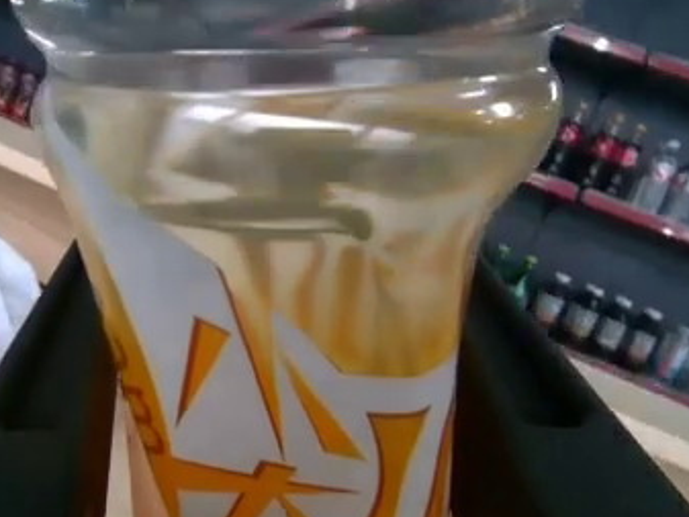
Q: The surface at (x=583, y=321) is how far from the camera?
a: 1.93 m
b: 3.50 m
A: a
Q: the depth at the surface at (x=575, y=60)?
a: 1.99 m
b: 0.73 m
c: 1.21 m
d: 3.30 m
A: a
Q: Depth of the surface at (x=622, y=105) from the viewer?
a: 2.94 m
b: 1.99 m
c: 4.35 m
A: b
Q: how far away is the surface at (x=595, y=139) from the camera in this shot
a: 3.25 m
b: 1.94 m
A: b
Q: Estimate depth: the surface at (x=1, y=56).
a: 4.21 m
b: 2.00 m
A: b
Q: What's the range from the camera to the surface at (x=577, y=203)?
a: 4.27 m
b: 20.49 m
c: 9.35 m
d: 1.95 m
A: d
Q: distance camera the surface at (x=683, y=195)
a: 1.92 m
b: 3.82 m
A: a
